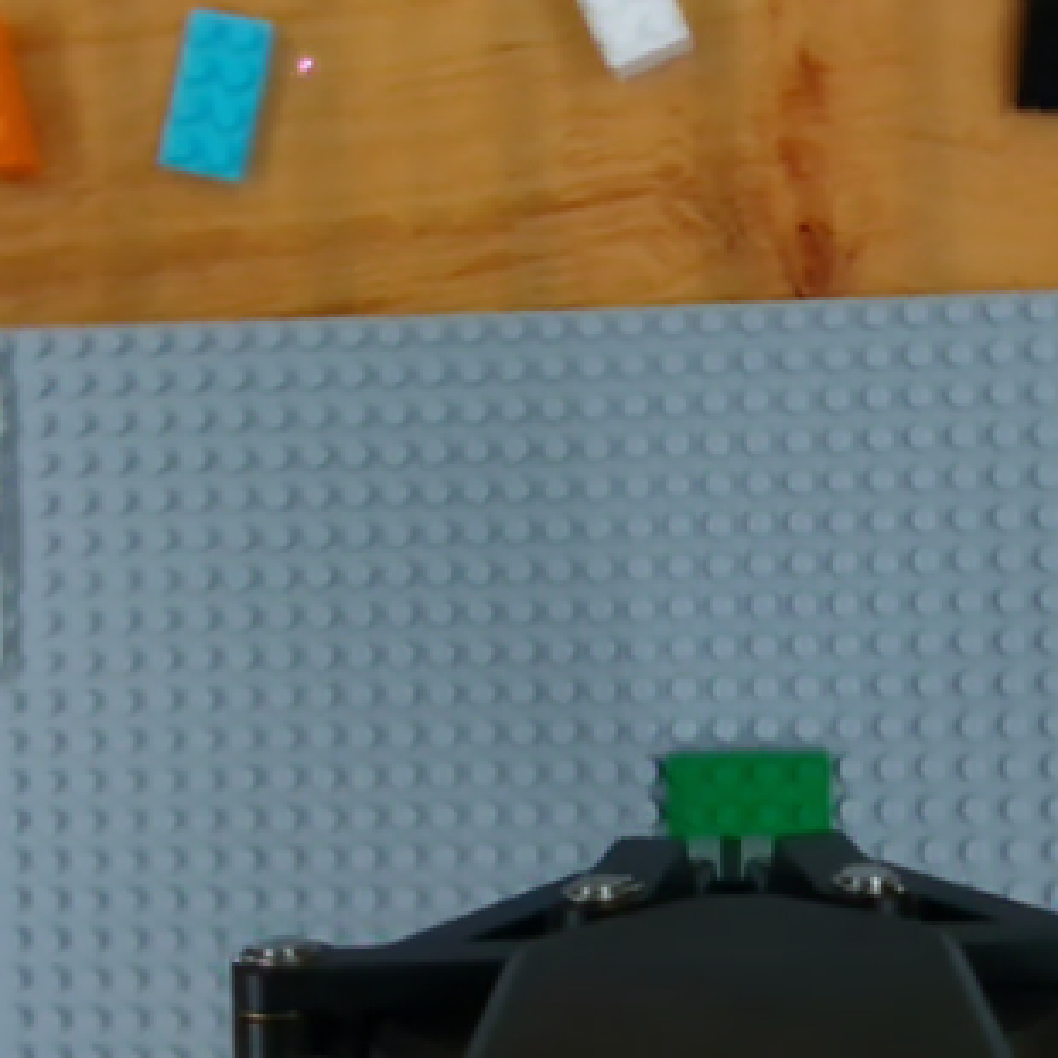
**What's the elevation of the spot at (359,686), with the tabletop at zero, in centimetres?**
It's 0.0 cm up.

